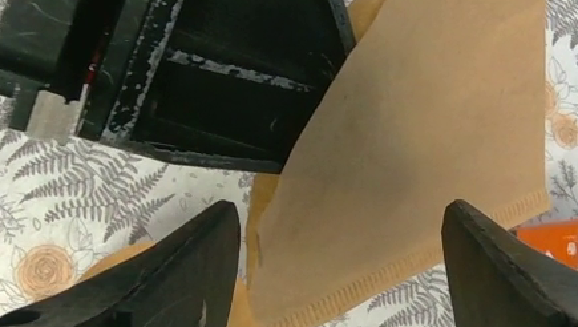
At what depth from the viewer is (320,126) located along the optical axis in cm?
15.0

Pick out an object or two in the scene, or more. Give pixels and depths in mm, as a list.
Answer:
- brown coffee filter [437, 121]: 158 mm

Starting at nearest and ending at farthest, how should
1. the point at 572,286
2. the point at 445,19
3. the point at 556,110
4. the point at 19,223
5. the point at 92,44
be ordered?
1. the point at 572,286
2. the point at 92,44
3. the point at 445,19
4. the point at 19,223
5. the point at 556,110

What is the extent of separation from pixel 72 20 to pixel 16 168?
15.19 inches

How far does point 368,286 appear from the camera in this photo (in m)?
0.18

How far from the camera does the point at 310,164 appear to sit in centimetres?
15.4

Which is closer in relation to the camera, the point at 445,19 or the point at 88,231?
the point at 445,19

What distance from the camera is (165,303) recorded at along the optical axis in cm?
9.3

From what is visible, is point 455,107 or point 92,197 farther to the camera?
point 92,197

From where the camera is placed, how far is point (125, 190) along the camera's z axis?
17.83 inches

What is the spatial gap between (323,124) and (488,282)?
64 mm

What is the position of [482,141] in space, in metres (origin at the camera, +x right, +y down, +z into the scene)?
(0.057, -0.006, 0.164)

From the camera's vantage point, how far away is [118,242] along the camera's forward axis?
0.45m

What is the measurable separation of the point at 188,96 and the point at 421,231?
0.267 feet

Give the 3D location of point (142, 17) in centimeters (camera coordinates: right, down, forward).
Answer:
(-2.8, -2.8, 11.3)

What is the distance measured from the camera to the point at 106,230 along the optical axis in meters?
0.45

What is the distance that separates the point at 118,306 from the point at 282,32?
7.6cm

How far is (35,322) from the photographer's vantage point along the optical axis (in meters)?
0.08
